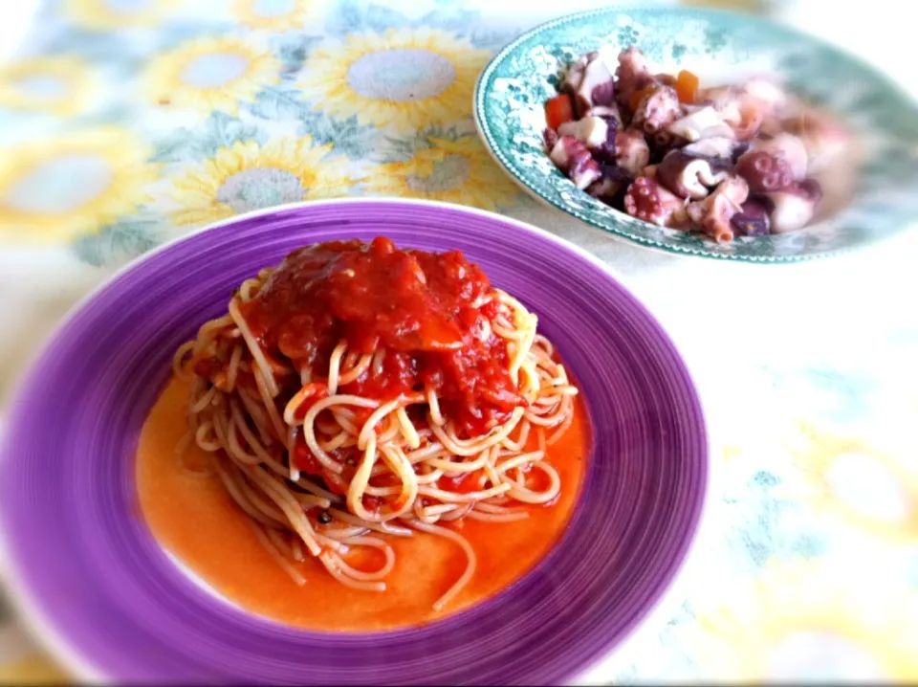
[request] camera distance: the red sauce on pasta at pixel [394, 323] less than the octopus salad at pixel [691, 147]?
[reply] yes
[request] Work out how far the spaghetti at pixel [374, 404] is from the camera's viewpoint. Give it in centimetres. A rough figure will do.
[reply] About 38 centimetres.
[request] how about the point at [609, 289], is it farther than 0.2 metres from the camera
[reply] yes
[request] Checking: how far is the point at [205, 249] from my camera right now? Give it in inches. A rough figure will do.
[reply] Roughly 17 inches.
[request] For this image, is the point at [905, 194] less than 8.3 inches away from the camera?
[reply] no
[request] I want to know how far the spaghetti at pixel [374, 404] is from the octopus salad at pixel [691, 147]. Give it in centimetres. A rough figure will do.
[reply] Roughly 23 centimetres.
